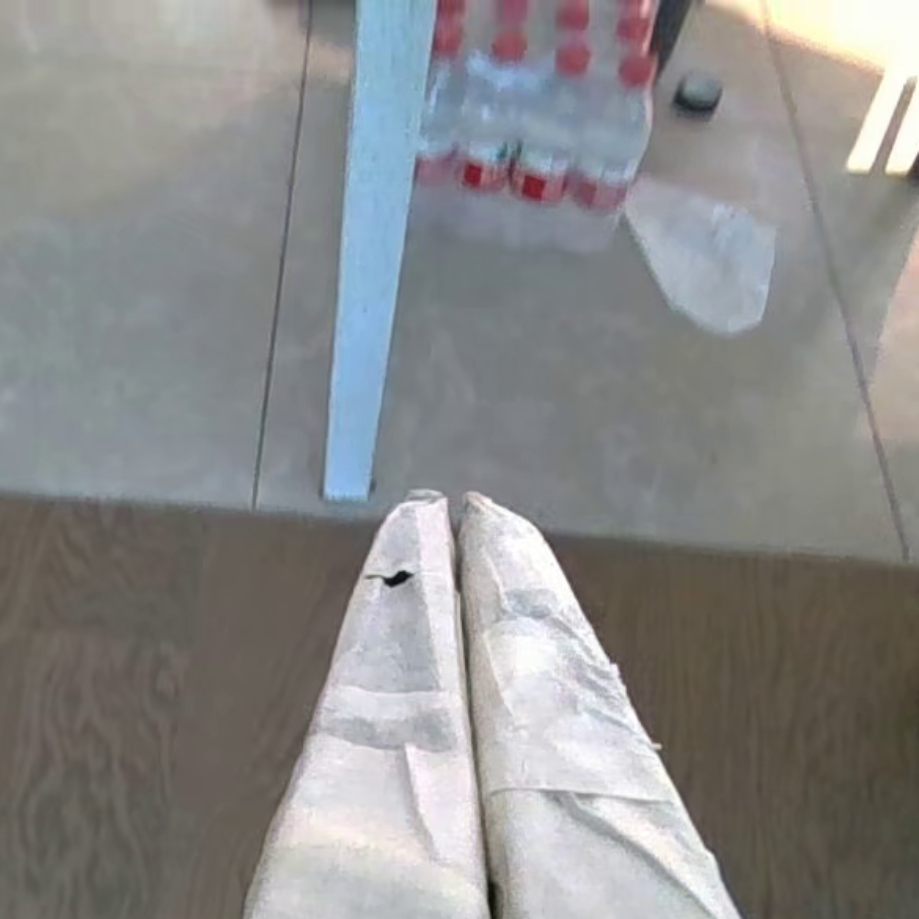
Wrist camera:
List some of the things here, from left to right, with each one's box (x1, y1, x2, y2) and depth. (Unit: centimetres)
- plastic water bottle: [416, 20, 463, 182], 99.2 cm
- plastic water bottle: [457, 28, 526, 195], 99.3 cm
- plastic water bottle: [512, 42, 591, 206], 97.5 cm
- plastic water bottle: [569, 53, 657, 250], 99.3 cm
- small black object: [672, 69, 724, 118], 123.9 cm

